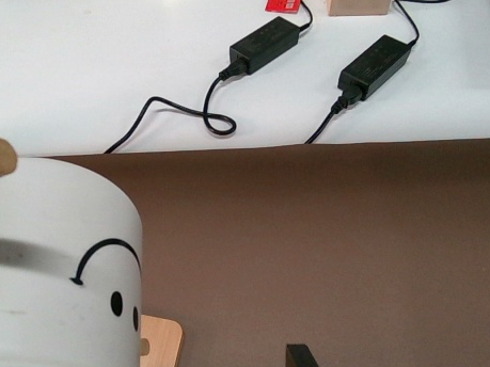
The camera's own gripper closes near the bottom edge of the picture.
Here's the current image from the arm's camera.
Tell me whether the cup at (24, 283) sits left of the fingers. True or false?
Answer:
true
